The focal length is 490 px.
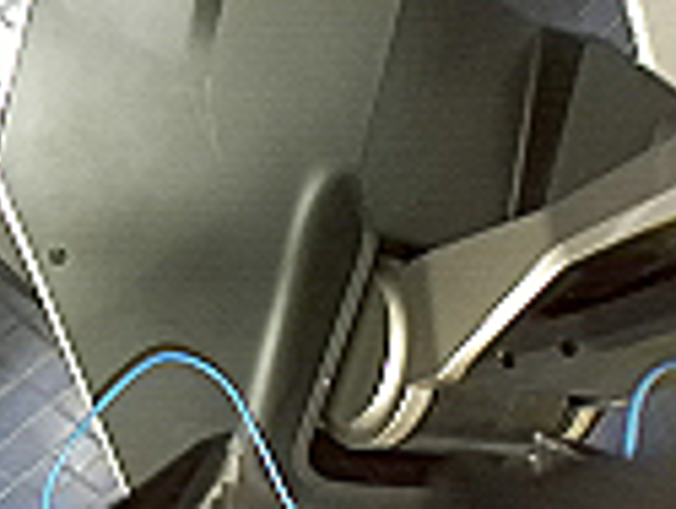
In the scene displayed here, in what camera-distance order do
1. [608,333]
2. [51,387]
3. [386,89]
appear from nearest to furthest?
[608,333]
[386,89]
[51,387]

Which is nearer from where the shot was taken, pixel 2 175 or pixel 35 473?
pixel 2 175

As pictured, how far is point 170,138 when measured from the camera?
0.295 m

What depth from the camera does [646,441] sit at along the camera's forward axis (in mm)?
1209

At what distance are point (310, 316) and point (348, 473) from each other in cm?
13.0

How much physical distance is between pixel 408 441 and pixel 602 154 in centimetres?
33.7

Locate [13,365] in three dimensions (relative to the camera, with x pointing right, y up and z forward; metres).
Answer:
(-0.384, -0.131, 0.541)

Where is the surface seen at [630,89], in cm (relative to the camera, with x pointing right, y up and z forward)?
(27.4, 15.5, 48.0)

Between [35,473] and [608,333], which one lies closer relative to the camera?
[608,333]

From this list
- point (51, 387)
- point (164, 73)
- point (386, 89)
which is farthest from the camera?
point (51, 387)

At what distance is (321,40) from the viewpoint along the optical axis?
1.101ft

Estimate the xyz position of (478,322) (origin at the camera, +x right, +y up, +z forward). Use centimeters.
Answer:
(7.2, -3.5, 25.6)

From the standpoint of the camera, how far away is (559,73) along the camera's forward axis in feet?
1.520

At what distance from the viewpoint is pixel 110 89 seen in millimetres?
276

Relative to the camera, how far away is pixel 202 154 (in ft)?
0.998

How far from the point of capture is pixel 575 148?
45.6cm

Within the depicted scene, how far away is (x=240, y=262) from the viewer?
31.7cm

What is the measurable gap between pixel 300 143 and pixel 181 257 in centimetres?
11.2

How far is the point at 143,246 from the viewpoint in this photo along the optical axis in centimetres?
29.0

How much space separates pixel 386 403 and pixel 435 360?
0.138 feet

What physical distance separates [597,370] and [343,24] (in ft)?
0.887

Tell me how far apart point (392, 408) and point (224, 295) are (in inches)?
5.02
